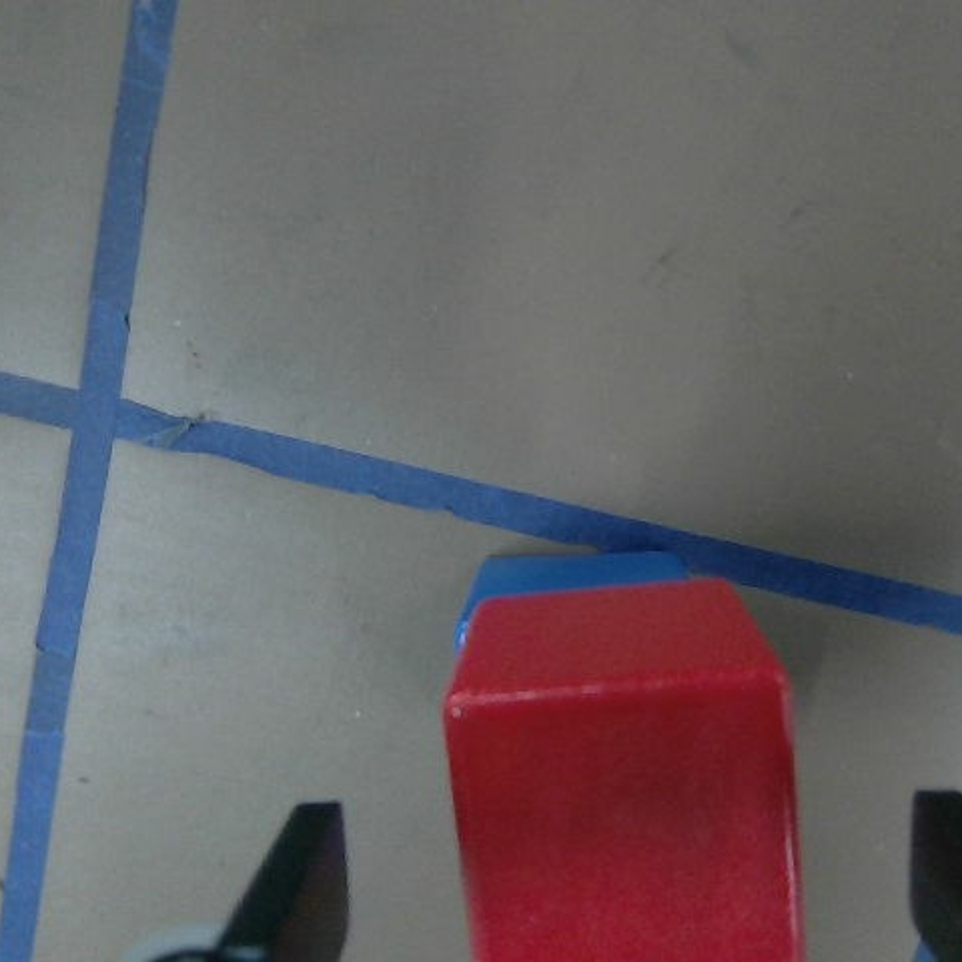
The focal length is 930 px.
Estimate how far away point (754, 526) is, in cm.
22.5
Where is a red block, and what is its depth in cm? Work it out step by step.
Position in the image: (620, 784)
Opposite edges: (450, 764), (795, 755)
Apparent size = √((795 − 450)² + (764 − 755)²) = 345 px
Physical size ≈ 4.9 cm
Distance from the camera = focal length × physical size ÷ apparent size = 930 × 4.9 ÷ 345 = 13.2 cm
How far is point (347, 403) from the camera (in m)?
0.222
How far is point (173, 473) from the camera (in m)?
0.225
